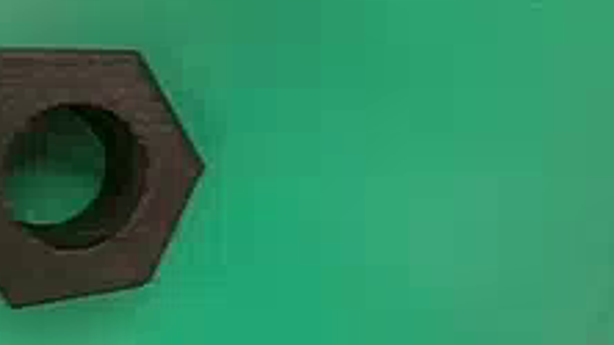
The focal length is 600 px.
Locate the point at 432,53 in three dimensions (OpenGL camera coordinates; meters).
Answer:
(0.072, 0.069, -0.360)

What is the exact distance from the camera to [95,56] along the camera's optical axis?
0.636 feet

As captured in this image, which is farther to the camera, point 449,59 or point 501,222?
point 501,222

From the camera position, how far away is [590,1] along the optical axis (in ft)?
1.457

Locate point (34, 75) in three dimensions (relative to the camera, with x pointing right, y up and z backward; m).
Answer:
(-0.087, 0.031, -0.183)

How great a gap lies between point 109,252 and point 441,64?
0.776 ft

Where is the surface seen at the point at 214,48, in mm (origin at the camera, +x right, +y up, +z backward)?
(-43, 57, -276)

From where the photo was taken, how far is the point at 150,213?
0.693ft

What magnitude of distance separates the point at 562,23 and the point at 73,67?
35.1cm

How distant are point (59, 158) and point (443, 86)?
22.9 cm

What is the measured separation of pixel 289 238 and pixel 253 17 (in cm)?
11.3

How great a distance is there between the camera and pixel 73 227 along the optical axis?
0.742 feet

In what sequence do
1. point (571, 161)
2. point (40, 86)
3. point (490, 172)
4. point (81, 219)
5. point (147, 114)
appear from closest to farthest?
point (40, 86) < point (147, 114) < point (81, 219) < point (490, 172) < point (571, 161)

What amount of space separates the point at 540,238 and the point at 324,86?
224 mm

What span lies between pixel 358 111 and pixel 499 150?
0.406 ft

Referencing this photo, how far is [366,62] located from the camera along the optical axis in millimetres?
331

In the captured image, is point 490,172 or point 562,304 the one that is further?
point 562,304

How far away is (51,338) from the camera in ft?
0.798

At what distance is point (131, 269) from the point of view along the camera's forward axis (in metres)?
0.209

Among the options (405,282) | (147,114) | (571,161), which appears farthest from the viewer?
(571,161)

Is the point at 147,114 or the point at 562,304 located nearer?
the point at 147,114

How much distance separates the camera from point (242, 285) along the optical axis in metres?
0.298

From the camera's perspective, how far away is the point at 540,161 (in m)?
0.433
